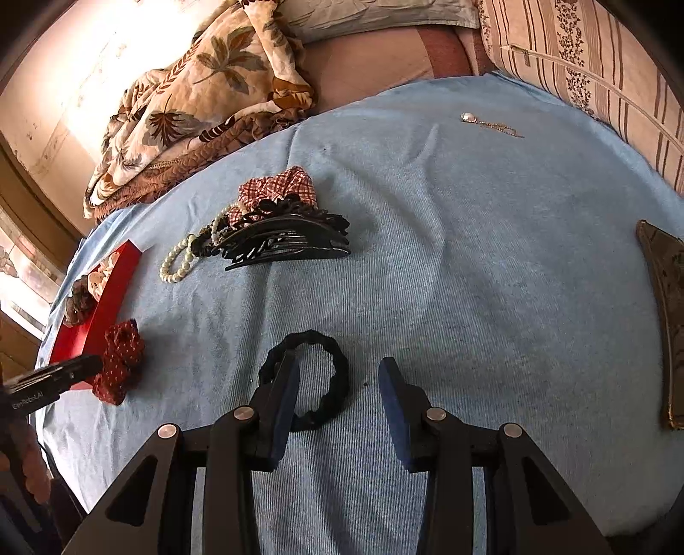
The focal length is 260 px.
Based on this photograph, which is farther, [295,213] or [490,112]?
[490,112]

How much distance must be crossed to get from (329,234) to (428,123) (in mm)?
224

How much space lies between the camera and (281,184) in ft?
0.753

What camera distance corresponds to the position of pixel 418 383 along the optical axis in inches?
4.76

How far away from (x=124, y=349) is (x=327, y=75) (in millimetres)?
546

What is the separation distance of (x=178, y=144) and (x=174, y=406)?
1.702 ft

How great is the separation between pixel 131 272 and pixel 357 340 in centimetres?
37.7

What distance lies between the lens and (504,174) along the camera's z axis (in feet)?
0.576

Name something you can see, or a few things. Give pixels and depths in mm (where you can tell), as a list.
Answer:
- striped pillow (599, 64)
- dark flat box (671, 316)
- black hair tie (308, 380)
- floral blanket (205, 107): 359 mm
- blue cloth (470, 256): 148 mm
- chain (483, 122)

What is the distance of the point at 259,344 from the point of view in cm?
16.8

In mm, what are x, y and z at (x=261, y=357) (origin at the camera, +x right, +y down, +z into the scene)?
(-48, 40, 161)

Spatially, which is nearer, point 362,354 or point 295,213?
point 362,354

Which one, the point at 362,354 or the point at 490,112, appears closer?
the point at 362,354

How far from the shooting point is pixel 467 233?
0.159m

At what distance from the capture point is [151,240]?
352 millimetres

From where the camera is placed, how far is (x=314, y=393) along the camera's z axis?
136 mm

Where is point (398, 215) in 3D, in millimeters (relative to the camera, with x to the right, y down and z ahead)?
(46, -61, 189)

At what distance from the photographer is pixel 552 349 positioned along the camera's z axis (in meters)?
0.100
